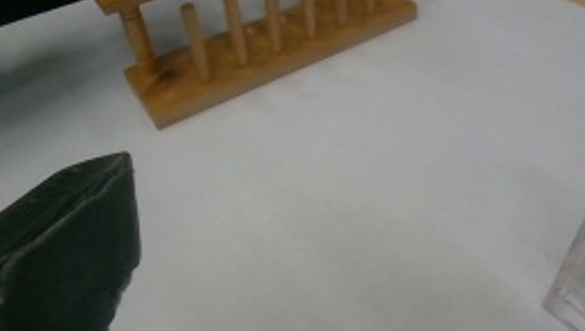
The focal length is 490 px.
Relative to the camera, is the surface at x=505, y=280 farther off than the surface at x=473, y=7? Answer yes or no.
No.
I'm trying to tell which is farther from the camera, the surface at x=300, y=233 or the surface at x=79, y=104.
The surface at x=79, y=104.
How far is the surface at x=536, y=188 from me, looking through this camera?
Roughly 27.6 cm.
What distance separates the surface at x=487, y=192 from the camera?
Roughly 27.9 cm.
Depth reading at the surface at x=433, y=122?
Roughly 32.6 cm.
